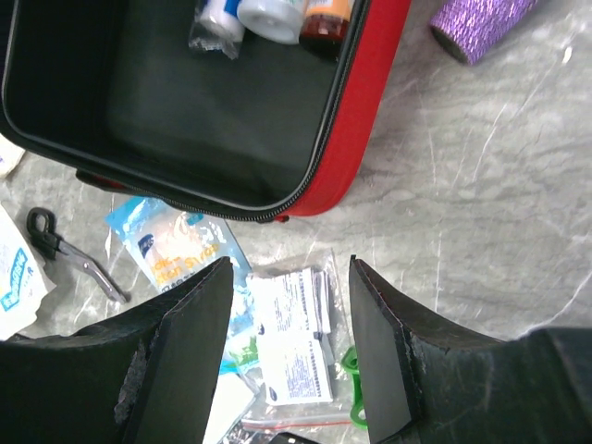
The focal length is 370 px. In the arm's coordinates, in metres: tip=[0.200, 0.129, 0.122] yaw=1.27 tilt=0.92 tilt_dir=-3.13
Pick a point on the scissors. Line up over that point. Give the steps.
Scissors: at (48, 242)
Spot straight below the gripper: (357, 243)
Offset right in the image ~ -0.309 m
Offset up in the image ~ -0.007 m
Image right, in the arm's axes = (cos(yaw), sin(yaw)) = (cos(1.27), sin(1.27)) = (0.296, 0.955)
Image up, in the arm's axes = (-sin(yaw), cos(yaw)) = (-0.955, 0.296)
Move = offset right * image right + offset up * image up = -0.309 * (0.296, 0.955) + (-0.007) * (-0.955, 0.296) = (-0.085, -0.297) m
Target = tip + move = (0.200, 0.129) + (-0.085, -0.297) = (0.115, -0.168) m
Length of the move = sqrt((-0.085)**2 + (-0.297)**2) = 0.309 m
Already lined up (within 0.02 m)? 0.309 >= 0.02, so no
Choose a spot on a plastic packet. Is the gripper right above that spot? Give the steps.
Plastic packet: at (216, 28)
Spot straight below the gripper: (357, 243)
Offset right in the image ~ -0.089 m
Offset up in the image ~ 0.149 m
Image right, in the arm's axes = (cos(yaw), sin(yaw)) = (cos(1.27), sin(1.27)) = (0.296, 0.955)
Image up, in the arm's axes = (-sin(yaw), cos(yaw)) = (-0.955, 0.296)
Move = offset right * image right + offset up * image up = -0.089 * (0.296, 0.955) + 0.149 * (-0.955, 0.296) = (-0.169, -0.041) m
Target = tip + move = (0.200, 0.129) + (-0.169, -0.041) = (0.031, 0.088) m
Length of the move = sqrt((-0.169)**2 + (-0.041)**2) = 0.174 m
Lined up (within 0.02 m)? 0.174 >= 0.02, so no
